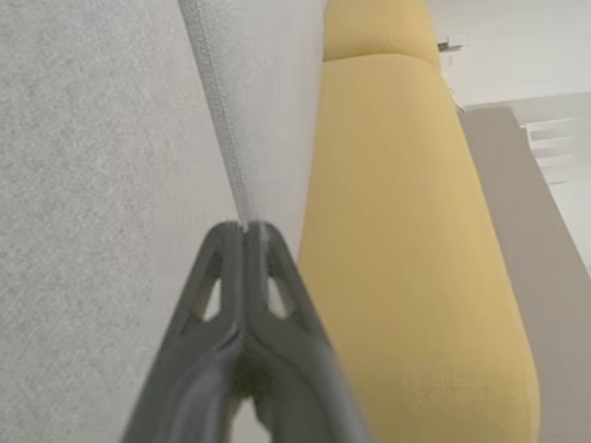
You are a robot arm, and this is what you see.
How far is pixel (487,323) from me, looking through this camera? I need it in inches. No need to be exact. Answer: 35 in.
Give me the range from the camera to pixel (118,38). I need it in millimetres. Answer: 279 mm.
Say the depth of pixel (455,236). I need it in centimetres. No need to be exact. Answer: 104 cm.
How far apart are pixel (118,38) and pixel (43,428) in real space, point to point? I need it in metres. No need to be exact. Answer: 0.17 m.
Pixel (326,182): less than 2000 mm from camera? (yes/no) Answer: Yes.
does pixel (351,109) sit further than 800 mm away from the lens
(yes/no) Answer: Yes.
